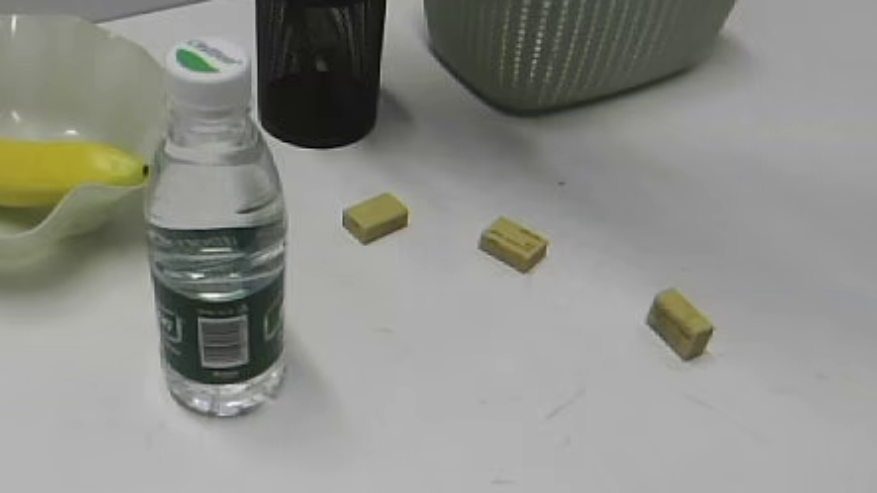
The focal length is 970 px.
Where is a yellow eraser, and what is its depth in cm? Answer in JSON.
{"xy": [682, 325], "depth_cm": 48.2}
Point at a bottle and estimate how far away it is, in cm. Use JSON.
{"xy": [216, 197], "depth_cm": 36.1}
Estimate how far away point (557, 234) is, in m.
0.552
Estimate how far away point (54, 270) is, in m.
0.512
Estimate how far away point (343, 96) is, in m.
0.580
